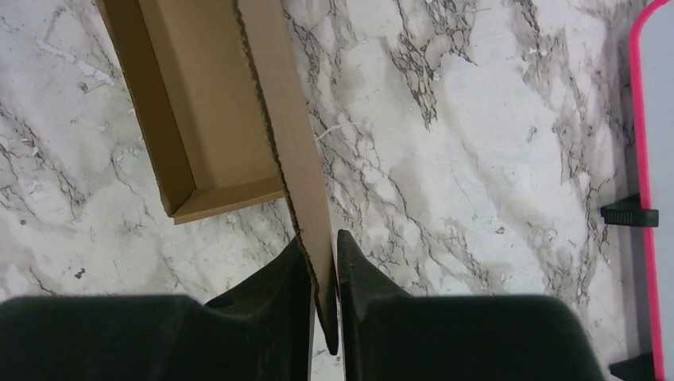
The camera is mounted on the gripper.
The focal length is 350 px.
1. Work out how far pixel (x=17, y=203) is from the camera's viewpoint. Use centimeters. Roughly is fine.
approximately 25 centimeters
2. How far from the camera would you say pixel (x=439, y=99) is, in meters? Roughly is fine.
approximately 0.26 meters
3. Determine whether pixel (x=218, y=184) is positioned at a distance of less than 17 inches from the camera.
yes
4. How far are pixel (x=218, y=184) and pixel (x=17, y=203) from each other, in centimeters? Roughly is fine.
approximately 15 centimeters
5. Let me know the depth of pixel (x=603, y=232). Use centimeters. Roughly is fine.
approximately 29 centimeters
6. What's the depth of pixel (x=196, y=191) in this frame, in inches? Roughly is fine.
approximately 10 inches
